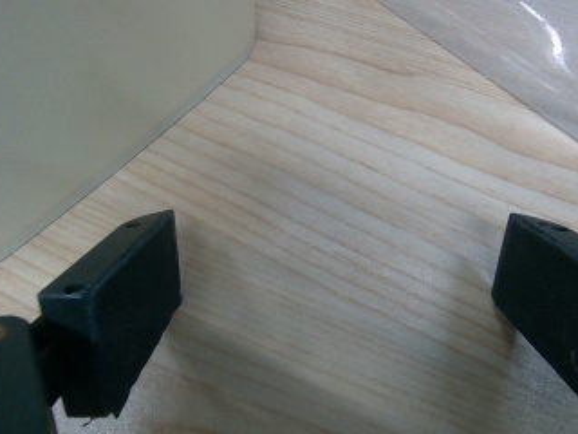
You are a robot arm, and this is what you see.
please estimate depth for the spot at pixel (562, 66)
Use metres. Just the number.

0.137

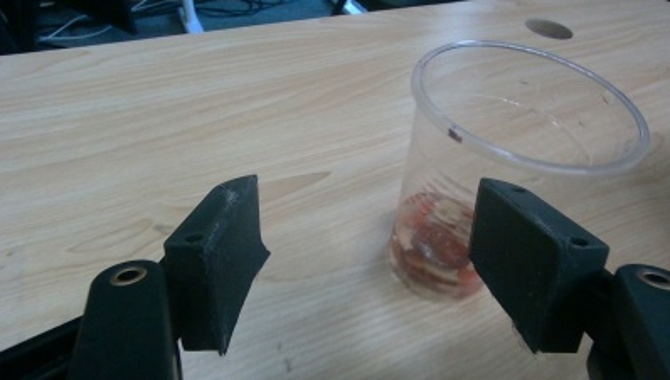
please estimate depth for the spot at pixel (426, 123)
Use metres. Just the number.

0.109

